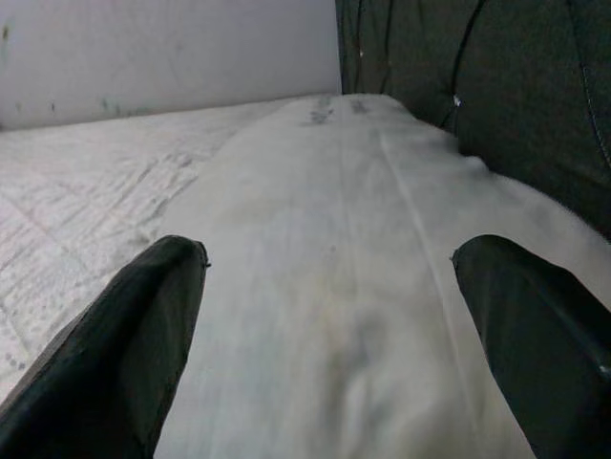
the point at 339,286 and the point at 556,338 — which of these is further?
the point at 339,286

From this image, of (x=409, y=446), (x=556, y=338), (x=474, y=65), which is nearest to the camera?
(x=556, y=338)

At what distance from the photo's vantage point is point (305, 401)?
0.481 feet

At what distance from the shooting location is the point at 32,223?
0.67 meters

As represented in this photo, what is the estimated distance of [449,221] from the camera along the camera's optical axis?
197 mm

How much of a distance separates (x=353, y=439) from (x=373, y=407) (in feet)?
0.04

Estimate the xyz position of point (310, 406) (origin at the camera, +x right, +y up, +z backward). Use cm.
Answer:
(0.2, -6.7, -14.5)

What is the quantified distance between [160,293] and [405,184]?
19.0 cm

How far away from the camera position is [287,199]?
0.809 feet

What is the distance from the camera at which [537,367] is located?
0.07 meters

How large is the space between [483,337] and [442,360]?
0.05m

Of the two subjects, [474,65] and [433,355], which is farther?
[474,65]

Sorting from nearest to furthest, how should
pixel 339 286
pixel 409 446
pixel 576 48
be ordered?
pixel 409 446
pixel 339 286
pixel 576 48

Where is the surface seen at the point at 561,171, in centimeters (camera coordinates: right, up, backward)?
(15.6, 3.3, -23.7)

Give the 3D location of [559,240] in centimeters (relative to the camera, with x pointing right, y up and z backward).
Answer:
(11.6, -0.7, -17.8)

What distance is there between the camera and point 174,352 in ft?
0.27

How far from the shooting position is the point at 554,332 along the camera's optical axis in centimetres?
6.7

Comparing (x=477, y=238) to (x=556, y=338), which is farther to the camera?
(x=477, y=238)

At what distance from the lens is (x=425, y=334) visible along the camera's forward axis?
0.15 m

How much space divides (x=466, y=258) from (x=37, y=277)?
0.57 metres

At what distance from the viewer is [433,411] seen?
13.1 centimetres

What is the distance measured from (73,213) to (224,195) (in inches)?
20.98

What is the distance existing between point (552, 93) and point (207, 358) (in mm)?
248
